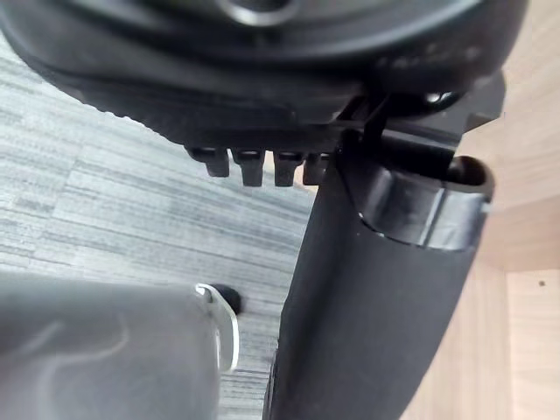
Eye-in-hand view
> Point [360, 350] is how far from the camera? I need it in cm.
5.0 centimeters
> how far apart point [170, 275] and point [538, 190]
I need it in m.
0.543 meters
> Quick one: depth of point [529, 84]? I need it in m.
0.222 meters
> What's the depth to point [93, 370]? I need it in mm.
138 millimeters
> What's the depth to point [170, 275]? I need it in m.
0.459 meters
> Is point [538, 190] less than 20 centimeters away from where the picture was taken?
no
